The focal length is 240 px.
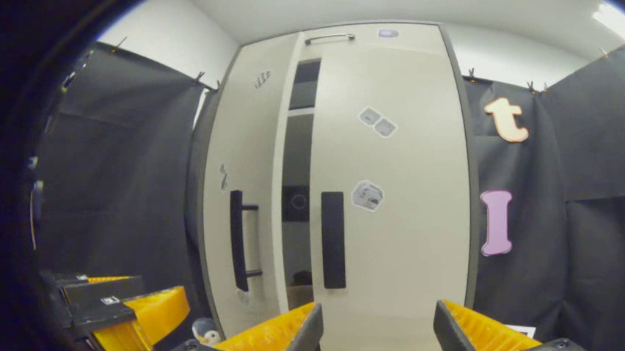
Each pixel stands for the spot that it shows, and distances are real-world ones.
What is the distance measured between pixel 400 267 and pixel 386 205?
0.11 m

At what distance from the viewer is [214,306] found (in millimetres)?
365

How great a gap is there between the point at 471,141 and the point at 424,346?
423 millimetres

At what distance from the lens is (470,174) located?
0.32 m

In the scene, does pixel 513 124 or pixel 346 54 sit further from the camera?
pixel 513 124

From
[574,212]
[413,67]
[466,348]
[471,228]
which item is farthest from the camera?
[574,212]

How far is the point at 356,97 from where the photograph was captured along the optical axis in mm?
385

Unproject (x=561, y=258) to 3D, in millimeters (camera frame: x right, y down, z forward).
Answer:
(1178, 400, 574)

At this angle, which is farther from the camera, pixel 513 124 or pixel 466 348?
pixel 513 124

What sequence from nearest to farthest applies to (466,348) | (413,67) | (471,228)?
(466,348) → (471,228) → (413,67)

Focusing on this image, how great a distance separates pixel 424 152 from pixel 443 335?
12.26 inches

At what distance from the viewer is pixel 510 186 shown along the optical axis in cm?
78.1

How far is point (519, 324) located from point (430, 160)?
3.966 ft

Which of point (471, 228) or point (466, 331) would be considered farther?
point (471, 228)

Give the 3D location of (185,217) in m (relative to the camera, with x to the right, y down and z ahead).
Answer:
(-0.602, 0.180, 0.961)

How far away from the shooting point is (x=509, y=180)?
2.588 feet

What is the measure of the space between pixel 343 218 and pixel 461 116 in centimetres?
28.7

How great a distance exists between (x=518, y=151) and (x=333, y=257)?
1076 millimetres

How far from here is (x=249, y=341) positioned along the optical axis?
8.7cm

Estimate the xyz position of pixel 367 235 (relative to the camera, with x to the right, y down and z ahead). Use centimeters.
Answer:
(7.9, 10.0, 32.7)

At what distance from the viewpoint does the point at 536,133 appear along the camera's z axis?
77.5 cm

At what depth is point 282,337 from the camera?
0.09 metres

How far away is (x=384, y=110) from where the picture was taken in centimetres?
36.9
